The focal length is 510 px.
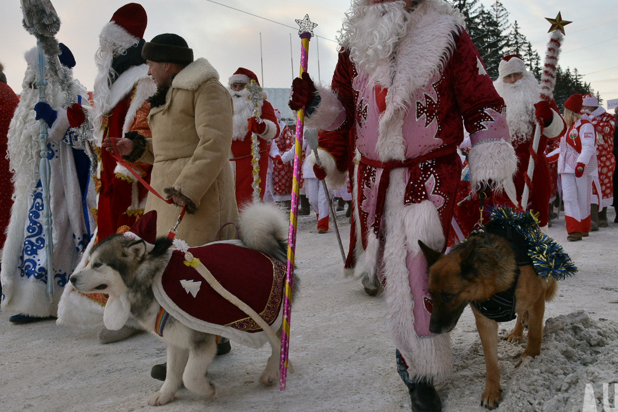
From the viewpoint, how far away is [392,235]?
271 cm

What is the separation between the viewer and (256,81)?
8222 mm

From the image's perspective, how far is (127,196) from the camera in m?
3.98

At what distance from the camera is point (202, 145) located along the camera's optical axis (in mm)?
3012

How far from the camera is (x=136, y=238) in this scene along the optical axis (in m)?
2.60

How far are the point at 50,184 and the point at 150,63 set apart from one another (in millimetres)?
1863

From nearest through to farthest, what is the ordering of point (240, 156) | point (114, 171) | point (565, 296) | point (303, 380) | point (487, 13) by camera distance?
point (303, 380) < point (114, 171) < point (565, 296) < point (240, 156) < point (487, 13)

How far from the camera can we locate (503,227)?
9.50ft

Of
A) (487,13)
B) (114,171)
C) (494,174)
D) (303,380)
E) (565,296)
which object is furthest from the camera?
(487,13)

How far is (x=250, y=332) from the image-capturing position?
2.77m

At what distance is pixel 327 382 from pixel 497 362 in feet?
3.08

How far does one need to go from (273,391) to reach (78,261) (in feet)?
8.60

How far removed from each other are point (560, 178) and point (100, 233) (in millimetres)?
7145

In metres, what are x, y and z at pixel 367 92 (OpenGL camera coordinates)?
(0.33, 0.64, -2.86)

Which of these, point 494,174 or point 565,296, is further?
point 565,296

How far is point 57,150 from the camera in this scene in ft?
14.8

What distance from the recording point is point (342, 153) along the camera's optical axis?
3.28m

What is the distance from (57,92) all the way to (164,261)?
275 centimetres

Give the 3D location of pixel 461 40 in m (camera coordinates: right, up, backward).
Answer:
(0.80, 0.87, -2.71)

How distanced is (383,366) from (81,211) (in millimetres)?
3035

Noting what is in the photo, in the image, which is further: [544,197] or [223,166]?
[544,197]

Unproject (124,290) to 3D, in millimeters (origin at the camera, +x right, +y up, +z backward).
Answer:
(-950, -432, -2588)

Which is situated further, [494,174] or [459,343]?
[459,343]
